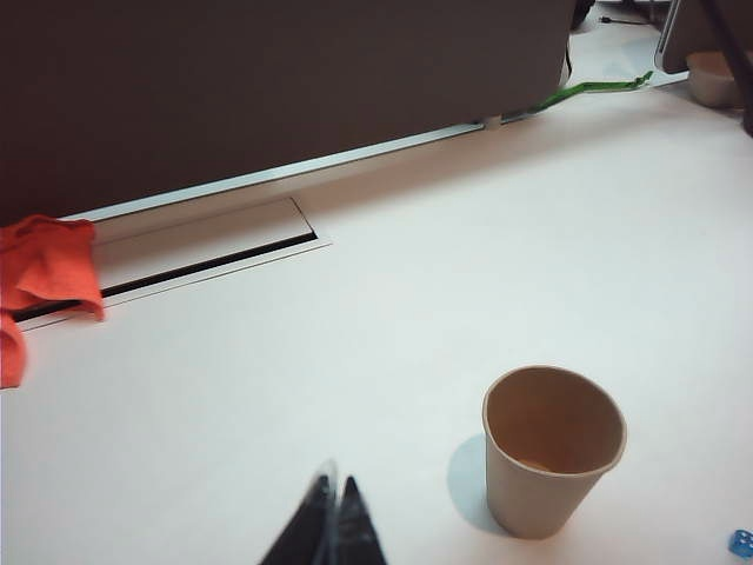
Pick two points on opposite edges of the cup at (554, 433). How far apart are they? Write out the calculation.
Real span: about 9.9 cm
Endpoints: (551, 366), (560, 527)
Span in pixels = sqrt((560 - 551)^2 + (527 - 366)^2) = 161 px
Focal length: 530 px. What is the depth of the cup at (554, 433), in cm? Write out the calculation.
Distance = focal length * real span / span in pixels = 530 * 9.9 / 161 = 32.6 cm
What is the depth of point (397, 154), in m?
0.716
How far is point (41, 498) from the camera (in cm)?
36.2
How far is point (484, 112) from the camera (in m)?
0.734
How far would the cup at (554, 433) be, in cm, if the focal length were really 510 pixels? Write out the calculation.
Distance = focal length * real span / span in pixels = 510 * 9.9 / 161 = 31.4 cm
